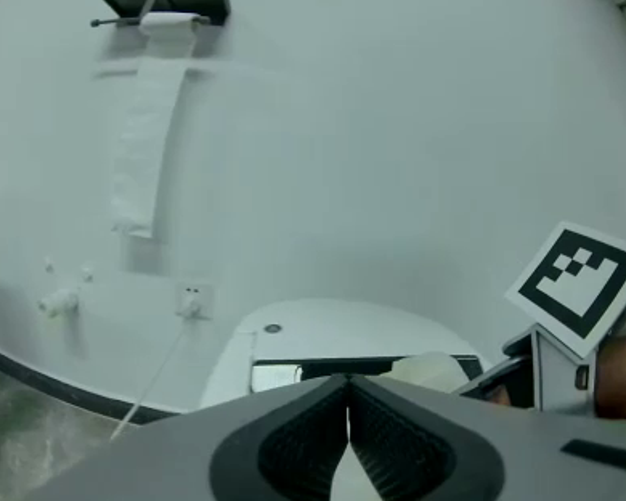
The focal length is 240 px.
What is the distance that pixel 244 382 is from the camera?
20.8 centimetres

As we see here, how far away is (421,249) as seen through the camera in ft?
1.712

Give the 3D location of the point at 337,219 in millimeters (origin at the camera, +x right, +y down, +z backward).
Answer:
(50, -65, -493)

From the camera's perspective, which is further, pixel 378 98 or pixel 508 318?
pixel 508 318

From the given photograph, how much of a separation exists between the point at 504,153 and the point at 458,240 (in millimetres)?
273

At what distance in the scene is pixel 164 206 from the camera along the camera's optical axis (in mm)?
460

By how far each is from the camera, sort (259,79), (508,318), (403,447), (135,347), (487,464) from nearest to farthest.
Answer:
(487,464), (403,447), (259,79), (135,347), (508,318)

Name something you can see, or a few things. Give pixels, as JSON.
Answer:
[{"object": "paper holder", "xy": [162, 2]}]

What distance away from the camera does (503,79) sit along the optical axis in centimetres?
45.6

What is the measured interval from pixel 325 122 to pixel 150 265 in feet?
1.529

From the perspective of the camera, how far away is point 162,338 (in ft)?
1.666

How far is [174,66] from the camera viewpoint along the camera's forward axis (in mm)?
361

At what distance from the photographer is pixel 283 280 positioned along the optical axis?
0.507 m

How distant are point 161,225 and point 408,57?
0.640 metres

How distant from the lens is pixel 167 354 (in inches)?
20.29

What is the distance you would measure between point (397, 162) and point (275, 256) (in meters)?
0.322

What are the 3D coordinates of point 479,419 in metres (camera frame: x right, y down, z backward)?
(0.052, 0.055, -0.057)

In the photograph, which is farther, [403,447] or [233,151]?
[233,151]
